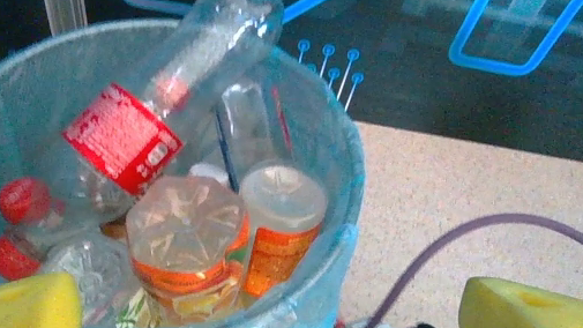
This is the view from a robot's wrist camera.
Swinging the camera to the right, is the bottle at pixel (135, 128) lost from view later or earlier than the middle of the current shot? earlier
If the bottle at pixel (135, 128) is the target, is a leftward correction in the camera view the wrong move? no
